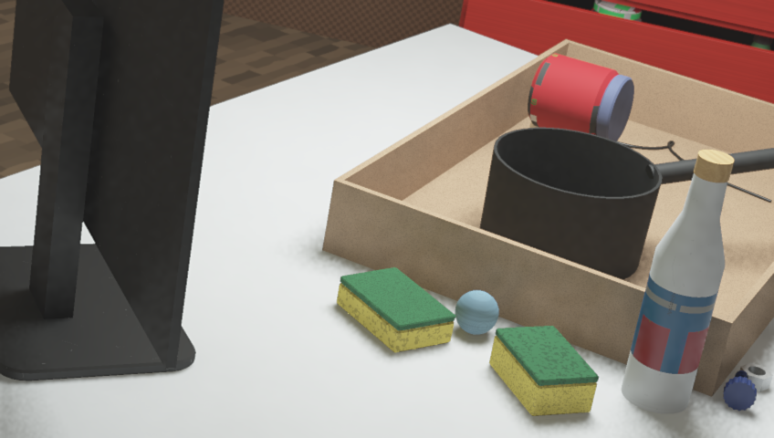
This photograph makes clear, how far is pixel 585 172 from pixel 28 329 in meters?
0.652

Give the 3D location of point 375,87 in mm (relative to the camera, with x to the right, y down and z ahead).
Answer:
(-14, -158, 2199)

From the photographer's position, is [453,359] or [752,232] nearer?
[453,359]

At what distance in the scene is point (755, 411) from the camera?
161.6 centimetres

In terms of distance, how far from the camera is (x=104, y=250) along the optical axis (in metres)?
1.460

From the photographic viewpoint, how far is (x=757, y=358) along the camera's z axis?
171.0 cm

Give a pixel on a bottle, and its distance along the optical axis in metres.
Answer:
(680, 295), 1.537 metres

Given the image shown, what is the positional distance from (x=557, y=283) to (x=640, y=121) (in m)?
0.607

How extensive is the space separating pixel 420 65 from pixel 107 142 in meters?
0.900

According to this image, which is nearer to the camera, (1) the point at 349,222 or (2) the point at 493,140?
(1) the point at 349,222

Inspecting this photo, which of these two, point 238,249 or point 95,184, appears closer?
point 95,184

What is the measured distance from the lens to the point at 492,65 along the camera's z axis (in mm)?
2340

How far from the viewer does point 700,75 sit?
2850mm

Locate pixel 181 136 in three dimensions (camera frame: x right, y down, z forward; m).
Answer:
(-0.143, -0.058, 1.275)

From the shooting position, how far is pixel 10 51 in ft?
13.133

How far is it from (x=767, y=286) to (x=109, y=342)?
61.2 centimetres

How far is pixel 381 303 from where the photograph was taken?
1.624m

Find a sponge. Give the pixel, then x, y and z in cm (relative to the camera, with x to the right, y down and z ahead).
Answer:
(395,309), at (0.8, 8.0, 161.7)

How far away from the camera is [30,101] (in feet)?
5.481
